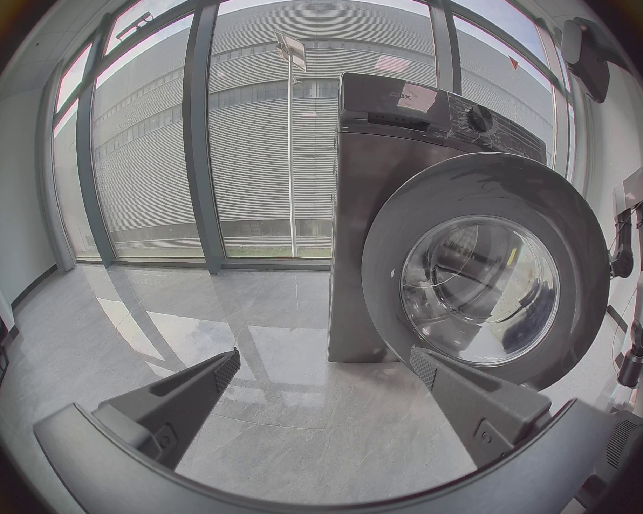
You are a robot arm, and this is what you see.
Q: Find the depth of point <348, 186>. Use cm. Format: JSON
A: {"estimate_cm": 34.2}
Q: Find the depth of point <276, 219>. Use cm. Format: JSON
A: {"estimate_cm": 114.7}
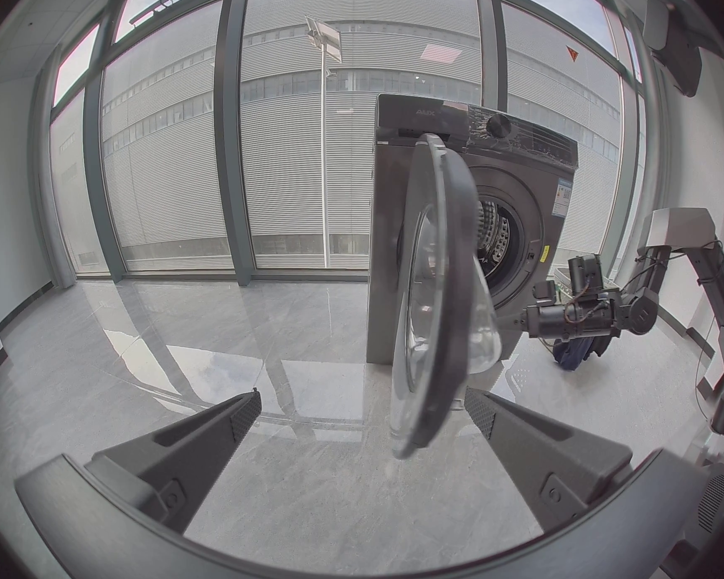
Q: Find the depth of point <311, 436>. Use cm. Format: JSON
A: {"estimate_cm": 54.6}
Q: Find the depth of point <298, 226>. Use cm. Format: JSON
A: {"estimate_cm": 128.3}
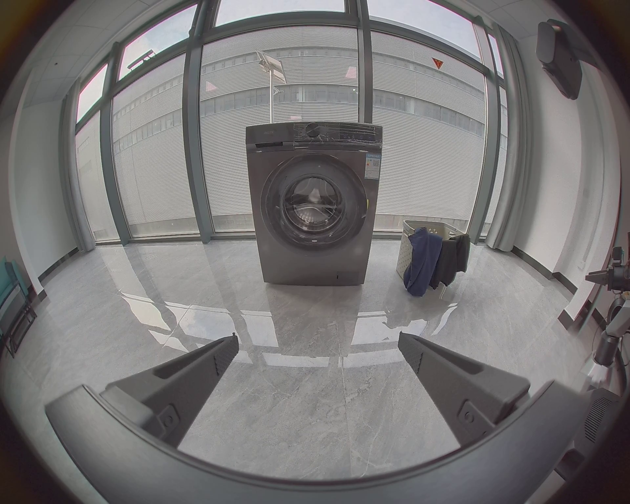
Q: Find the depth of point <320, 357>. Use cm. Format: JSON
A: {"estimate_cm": 60.0}
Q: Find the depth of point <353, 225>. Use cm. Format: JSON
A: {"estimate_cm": 80.2}
